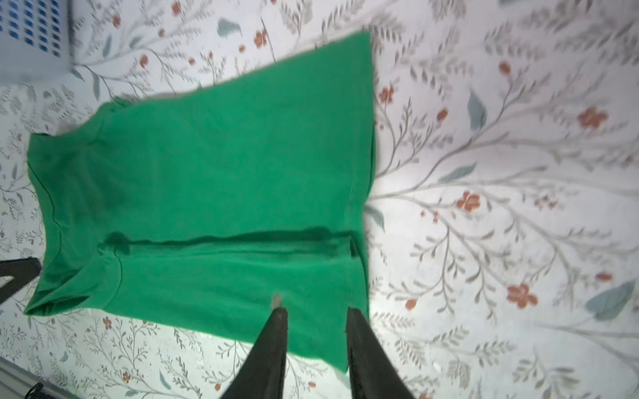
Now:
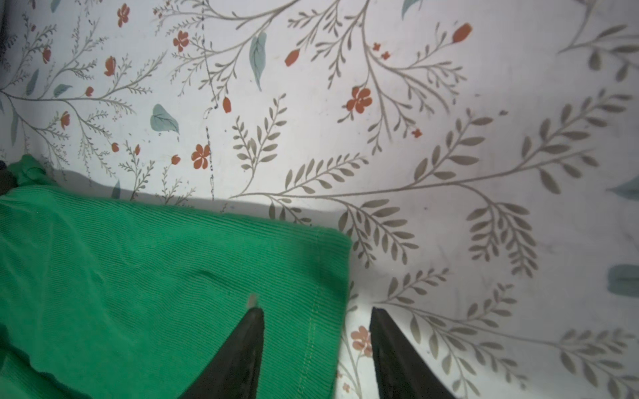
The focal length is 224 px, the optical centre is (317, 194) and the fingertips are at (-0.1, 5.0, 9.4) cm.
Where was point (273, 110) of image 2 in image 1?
out of view
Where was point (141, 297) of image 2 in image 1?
[236, 145]
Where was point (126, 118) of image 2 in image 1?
[197, 38]
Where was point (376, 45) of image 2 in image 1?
out of view
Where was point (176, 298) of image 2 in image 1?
[261, 132]
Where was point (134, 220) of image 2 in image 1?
[218, 98]
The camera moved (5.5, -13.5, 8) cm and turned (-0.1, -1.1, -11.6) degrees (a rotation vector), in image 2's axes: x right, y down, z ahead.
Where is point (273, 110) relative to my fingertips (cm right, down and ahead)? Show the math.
In image 1: out of view, so can't triangulate
Depth: about 13.2 cm
Right of the camera: about -2.6 cm
Down from the camera: about -4.6 cm
From the fingertips = (right, down, depth) - fingertips = (-2.6, -4.6, 13.2) - (-0.1, 5.0, 9.4) = (-2.5, -9.6, 3.8) cm
Would the fingertips close on that exact spot? no
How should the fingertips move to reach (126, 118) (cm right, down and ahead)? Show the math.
In image 1: (197, 38)
Lens distortion: small
With the camera's turn undone = (197, 38) rotated by (0.1, 1.1, 11.6) degrees = (236, 18)
Shift in x = 236 - 126 = 110 px
Pixels from centre = 236 - 317 = -81 px
Depth = (focal length * move right - pixels from centre * move ahead) / shift = (224 * 5.5 - (-81) * 8) / 110 = (1232 - (-648)) / 110 = 1880 / 110 = 17.1 cm
Right of the camera: about -14.7 cm
Down from the camera: about -5.4 cm
From the fingertips = (right, down, depth) - fingertips = (-14.7, -5.4, 17.1) - (-0.1, 5.0, 9.4) = (-14.6, -10.4, 7.7) cm
Would the fingertips close on that exact spot? no
